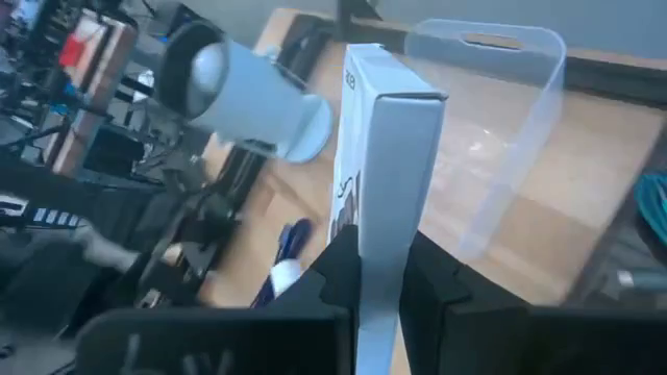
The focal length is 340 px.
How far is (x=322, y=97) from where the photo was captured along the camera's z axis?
47.4 cm

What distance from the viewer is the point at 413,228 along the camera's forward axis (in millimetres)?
76

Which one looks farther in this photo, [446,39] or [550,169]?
[446,39]

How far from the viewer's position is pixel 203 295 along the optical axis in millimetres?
530

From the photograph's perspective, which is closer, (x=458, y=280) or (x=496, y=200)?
(x=458, y=280)

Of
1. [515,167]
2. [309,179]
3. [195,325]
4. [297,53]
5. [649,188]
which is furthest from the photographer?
[297,53]

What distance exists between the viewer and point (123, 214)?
0.444 metres

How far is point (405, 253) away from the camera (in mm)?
80

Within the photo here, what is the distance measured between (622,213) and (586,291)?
0.209 feet

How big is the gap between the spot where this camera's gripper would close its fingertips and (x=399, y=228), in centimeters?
3.5

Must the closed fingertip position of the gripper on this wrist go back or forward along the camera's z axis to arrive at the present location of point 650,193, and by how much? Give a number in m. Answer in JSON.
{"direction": "forward", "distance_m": 0.103}

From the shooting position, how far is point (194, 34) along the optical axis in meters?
0.350

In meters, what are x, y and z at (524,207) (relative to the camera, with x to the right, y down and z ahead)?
(0.164, 0.017, 0.289)

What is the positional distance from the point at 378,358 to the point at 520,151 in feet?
0.882

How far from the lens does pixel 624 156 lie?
256 millimetres

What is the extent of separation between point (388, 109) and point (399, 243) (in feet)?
0.102

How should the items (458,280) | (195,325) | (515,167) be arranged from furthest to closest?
1. (515,167)
2. (458,280)
3. (195,325)

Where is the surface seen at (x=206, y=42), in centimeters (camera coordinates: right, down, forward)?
(-13.3, -15.4, 35.4)

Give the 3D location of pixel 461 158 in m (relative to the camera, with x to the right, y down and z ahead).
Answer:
(0.126, -0.029, 0.333)

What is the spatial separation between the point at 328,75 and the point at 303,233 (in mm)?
223

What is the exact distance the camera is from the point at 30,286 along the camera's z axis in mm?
239

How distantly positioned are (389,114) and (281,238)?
0.407 m

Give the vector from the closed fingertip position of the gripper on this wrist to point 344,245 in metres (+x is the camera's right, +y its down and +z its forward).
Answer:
(-0.008, -0.004, -0.024)

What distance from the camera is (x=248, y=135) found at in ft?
1.404

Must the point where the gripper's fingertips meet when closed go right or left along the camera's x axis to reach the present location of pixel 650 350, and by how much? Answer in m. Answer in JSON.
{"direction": "right", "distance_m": 0.024}

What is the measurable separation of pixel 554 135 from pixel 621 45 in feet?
0.272

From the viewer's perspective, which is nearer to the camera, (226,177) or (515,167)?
(515,167)
